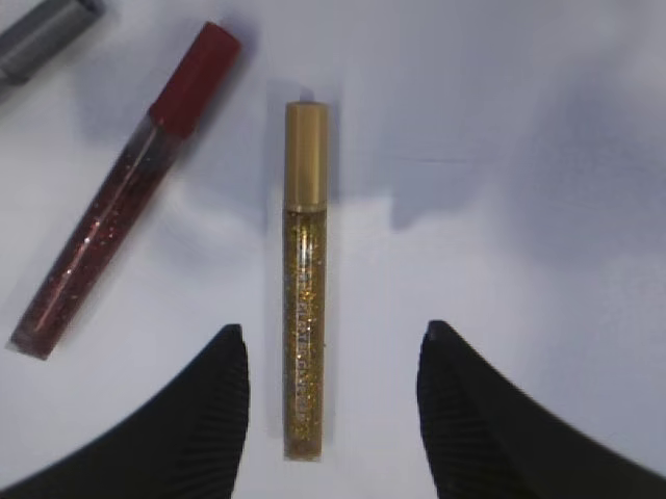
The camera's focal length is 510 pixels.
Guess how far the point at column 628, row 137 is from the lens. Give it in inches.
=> 6.3 in
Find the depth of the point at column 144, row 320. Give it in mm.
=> 184 mm
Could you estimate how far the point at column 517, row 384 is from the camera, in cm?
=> 18.8 cm
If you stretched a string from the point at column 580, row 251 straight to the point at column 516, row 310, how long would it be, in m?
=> 0.029 m
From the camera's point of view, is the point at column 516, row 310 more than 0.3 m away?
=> no
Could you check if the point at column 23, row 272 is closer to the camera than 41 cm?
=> yes
